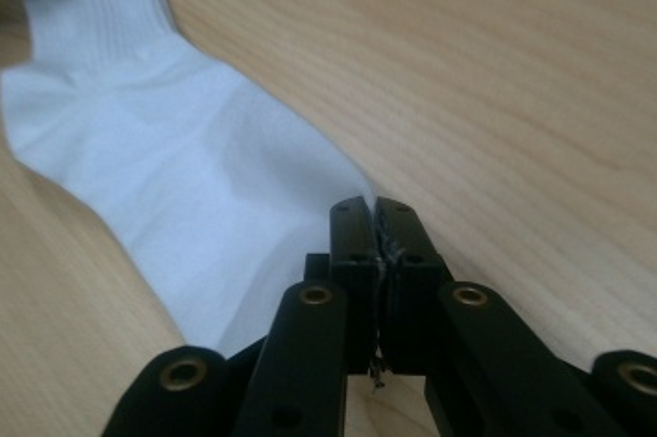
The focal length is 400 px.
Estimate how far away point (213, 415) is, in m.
0.053
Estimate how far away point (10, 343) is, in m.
0.156
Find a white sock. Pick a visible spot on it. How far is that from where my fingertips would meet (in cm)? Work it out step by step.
Where the fingertips would meet: pixel (360, 238), depth ~ 11.2 cm
White sock: pixel (210, 176), depth ~ 16.9 cm
Forward = object depth - fingertip depth = 16.9 - 11.2 = 5.7 cm
Right of the fingertips ~ -5.9 cm
Down from the fingertips ~ -2.2 cm
Total distance = sqrt(forward**2 + right**2 + down**2) = sqrt(5.7**2 + (-5.9)**2 + (-2.2)**2) = 8.5 cm
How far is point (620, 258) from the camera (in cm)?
14.4
